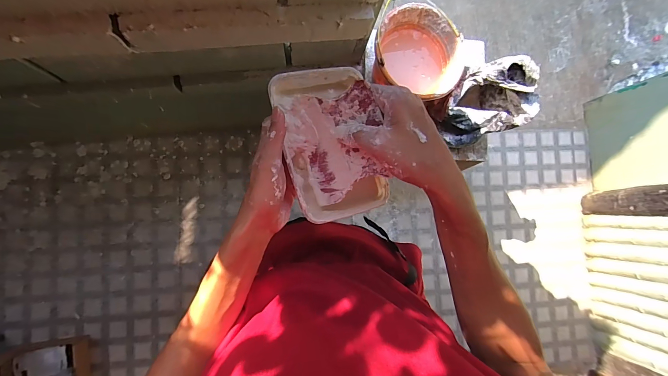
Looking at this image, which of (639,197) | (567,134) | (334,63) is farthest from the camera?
(567,134)

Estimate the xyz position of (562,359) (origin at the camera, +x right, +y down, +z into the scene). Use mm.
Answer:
(1147, 862, 1539)

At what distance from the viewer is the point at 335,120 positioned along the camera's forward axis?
1.064ft

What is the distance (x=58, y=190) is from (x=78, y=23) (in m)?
1.068

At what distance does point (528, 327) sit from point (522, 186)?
1.478 meters

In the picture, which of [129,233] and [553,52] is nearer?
[129,233]

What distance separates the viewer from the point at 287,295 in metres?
0.357

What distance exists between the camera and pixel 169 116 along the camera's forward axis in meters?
1.366

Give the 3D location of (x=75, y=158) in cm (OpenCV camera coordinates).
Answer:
(-113.1, -13.0, 134.4)

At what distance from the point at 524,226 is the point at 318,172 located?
5.229 ft

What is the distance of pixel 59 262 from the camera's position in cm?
131.3

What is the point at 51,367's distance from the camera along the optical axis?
48.34 inches

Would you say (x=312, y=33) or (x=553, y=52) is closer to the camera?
(x=312, y=33)

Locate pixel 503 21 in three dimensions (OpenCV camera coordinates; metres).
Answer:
(0.890, -0.873, 1.608)

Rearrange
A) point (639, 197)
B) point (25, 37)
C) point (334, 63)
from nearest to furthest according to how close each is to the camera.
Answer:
point (25, 37), point (334, 63), point (639, 197)

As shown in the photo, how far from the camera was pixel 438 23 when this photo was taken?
2.996ft

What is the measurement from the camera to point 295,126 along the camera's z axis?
344mm

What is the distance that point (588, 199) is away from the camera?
61.57 inches

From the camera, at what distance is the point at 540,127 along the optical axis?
157.3 cm

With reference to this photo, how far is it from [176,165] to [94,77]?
1.942 feet

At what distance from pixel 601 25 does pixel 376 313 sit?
6.861 feet

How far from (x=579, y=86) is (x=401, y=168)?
1.860m

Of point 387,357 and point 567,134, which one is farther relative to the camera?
point 567,134
